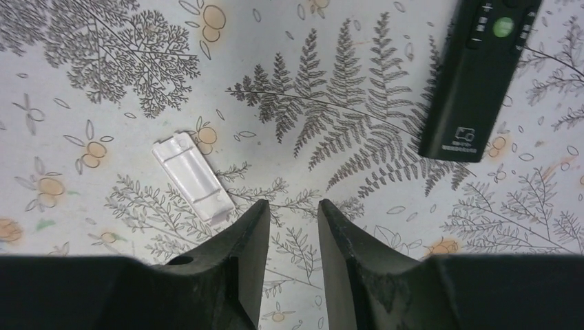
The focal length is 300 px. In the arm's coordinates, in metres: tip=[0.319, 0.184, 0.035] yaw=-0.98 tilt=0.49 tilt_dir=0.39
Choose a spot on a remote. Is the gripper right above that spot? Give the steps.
Remote: pixel (493, 22)
Where the gripper would land: (287, 177)
Error right in the picture ≈ 0.100 m
Error up in the picture ≈ 0.085 m
Picture right, in the arm's axes = (cos(yaw), sin(yaw)) = (cos(-0.98), sin(-0.98)) = (0.557, -0.830)
Picture up, in the arm's axes = (-sin(yaw), cos(yaw)) = (0.830, 0.557)
Move = error right × picture right + error up × picture up = 0.100 × (0.557, -0.830) + 0.085 × (0.830, 0.557) = (0.126, -0.036) m
Goal = tip + move = (0.319, 0.184) + (0.126, -0.036) = (0.445, 0.148) m
Distance to move = √(0.126² + (-0.036)²) = 0.131 m
Lined up (within 0.02 m)? 0.131 ≥ 0.02, so no
